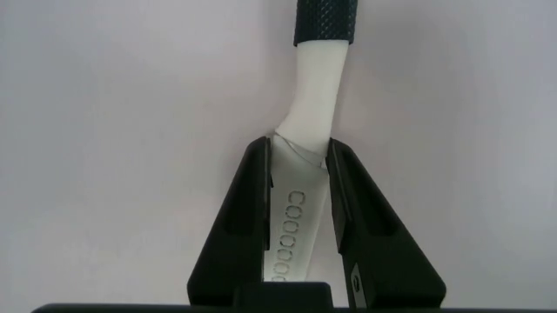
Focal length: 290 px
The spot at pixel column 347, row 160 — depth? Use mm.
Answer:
~102 millimeters
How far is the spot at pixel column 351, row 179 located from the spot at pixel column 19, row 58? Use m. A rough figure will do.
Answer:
~0.15 meters
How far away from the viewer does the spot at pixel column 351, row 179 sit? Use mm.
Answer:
~95 millimeters
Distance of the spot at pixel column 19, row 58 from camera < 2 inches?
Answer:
no
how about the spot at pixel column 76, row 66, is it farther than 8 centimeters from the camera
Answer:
yes
